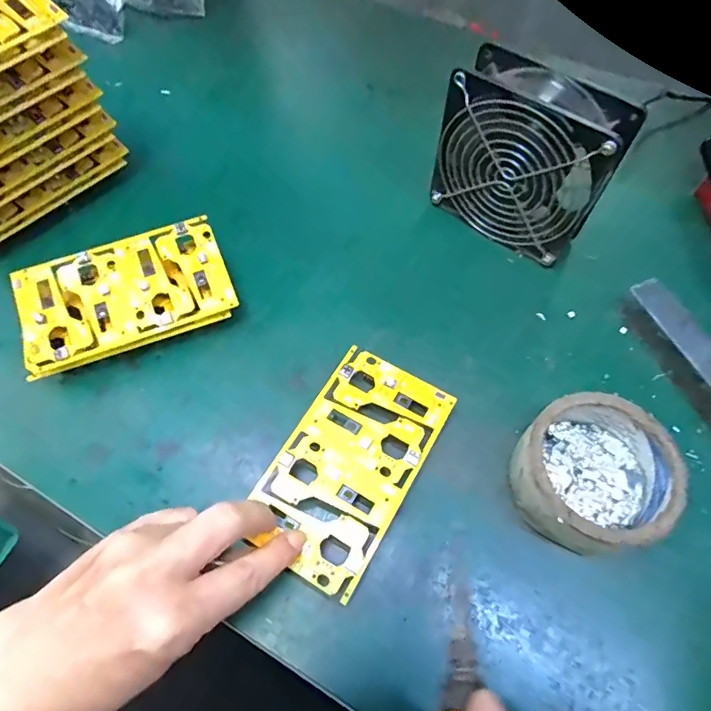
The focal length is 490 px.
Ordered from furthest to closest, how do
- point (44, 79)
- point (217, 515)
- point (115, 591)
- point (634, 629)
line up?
point (44, 79) > point (634, 629) > point (217, 515) > point (115, 591)

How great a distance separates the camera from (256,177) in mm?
445

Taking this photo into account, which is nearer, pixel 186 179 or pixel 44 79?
pixel 44 79

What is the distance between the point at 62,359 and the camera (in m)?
0.32

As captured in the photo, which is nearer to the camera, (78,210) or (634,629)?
(634,629)

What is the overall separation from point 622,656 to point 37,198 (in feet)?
1.66

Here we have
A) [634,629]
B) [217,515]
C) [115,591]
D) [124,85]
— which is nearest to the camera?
[115,591]

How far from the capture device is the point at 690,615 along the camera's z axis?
27.9 cm

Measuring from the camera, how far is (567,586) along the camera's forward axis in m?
0.28

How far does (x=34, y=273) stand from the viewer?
1.112 ft

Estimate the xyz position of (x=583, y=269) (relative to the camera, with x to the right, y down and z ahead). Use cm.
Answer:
(18.1, -6.8, 38.5)

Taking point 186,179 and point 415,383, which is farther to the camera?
point 186,179

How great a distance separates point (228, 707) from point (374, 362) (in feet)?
0.78

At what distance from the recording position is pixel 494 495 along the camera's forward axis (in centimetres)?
30.5

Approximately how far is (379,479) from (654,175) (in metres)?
0.38

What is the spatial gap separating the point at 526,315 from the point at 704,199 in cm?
20.6

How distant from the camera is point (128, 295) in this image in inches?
13.25

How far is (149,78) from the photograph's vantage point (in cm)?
49.4

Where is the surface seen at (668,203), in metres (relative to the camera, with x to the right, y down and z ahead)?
(0.271, -0.131, 0.419)

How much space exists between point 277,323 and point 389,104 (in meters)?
0.28

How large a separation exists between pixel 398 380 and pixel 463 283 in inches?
4.38

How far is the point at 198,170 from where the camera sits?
442 mm

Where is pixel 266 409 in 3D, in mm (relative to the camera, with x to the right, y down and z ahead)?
(-60, 37, 331)
